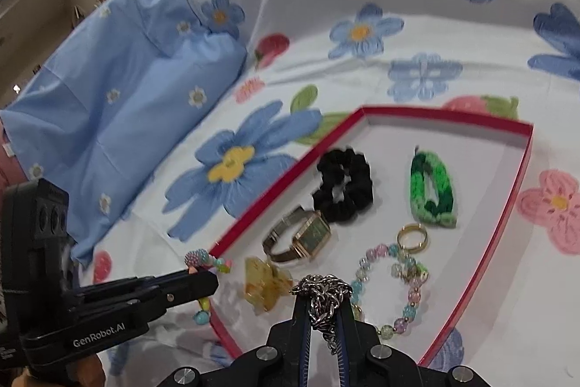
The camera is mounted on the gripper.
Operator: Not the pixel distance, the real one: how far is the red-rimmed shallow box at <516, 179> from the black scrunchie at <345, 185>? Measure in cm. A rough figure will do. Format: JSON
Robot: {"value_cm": 15}
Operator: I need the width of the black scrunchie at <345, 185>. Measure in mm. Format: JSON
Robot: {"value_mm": 52}
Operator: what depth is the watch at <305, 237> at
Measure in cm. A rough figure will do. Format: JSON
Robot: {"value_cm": 22}
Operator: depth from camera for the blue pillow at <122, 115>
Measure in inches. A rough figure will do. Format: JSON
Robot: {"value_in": 19}
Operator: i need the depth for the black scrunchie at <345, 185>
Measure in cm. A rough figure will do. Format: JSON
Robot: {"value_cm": 25}
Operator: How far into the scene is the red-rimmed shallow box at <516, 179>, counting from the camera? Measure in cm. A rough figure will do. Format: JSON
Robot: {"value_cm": 15}
